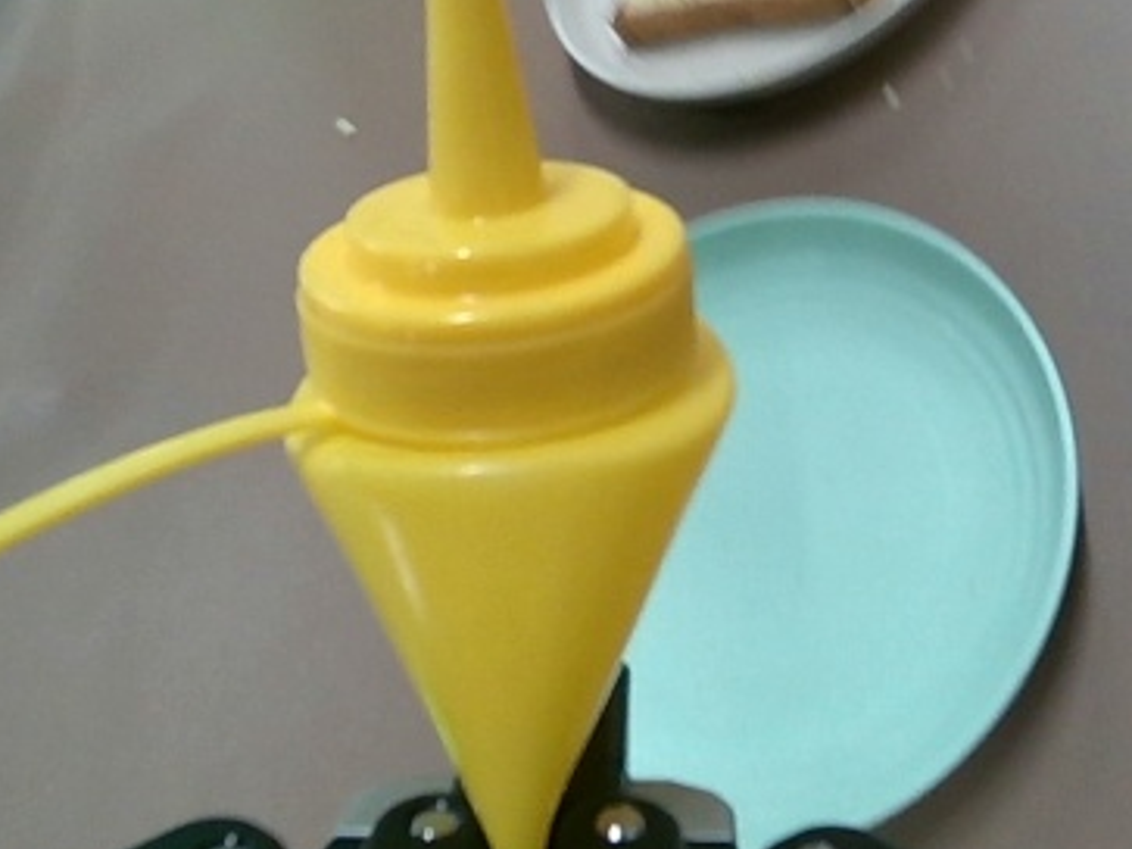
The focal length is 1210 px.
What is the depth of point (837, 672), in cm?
33.6
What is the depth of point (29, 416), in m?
0.612
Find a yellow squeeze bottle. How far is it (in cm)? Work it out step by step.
Pixel: (522, 382)
Endpoints: (322, 416), (679, 517)
Size in pixels = sqrt((679 - 322)**2 + (517 - 416)**2) = 371 px
Actual size ~ 3.2 cm
Depth = focal length * actual size / size in pixels = 1210 * 3.2 / 371 = 10.4 cm
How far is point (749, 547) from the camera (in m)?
0.369
